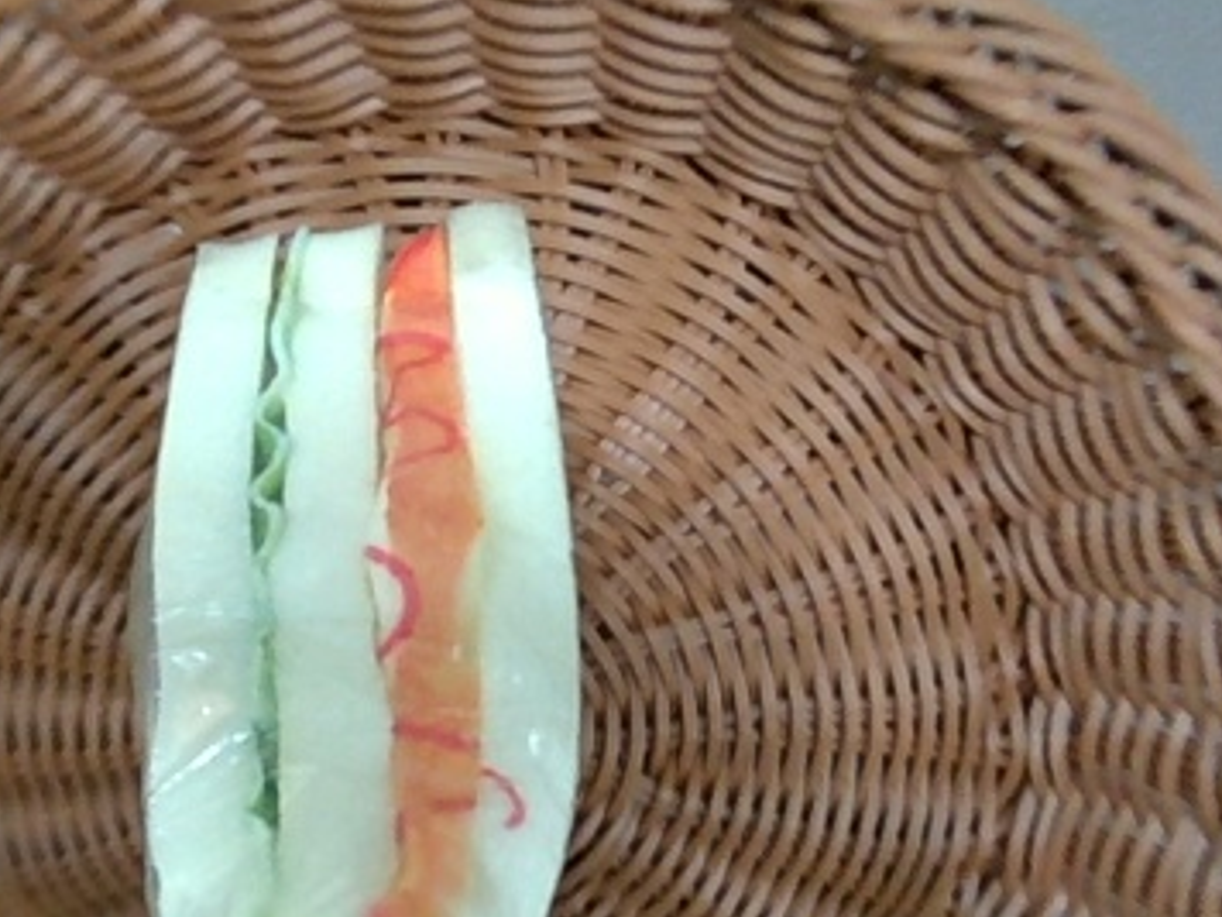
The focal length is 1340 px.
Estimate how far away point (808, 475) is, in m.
0.241
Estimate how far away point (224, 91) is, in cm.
22.2
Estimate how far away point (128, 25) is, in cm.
20.4
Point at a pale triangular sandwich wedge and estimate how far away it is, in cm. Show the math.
Pixel: (358, 798)
Opposite edges: (145, 808), (574, 808)
Apparent size = 574 - 145 = 429 px
True size ~ 4.7 cm
Distance = focal length * true size / apparent size = 1340 * 4.7 / 429 = 14.7 cm
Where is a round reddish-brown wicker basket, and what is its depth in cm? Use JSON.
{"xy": [959, 626], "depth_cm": 24.6}
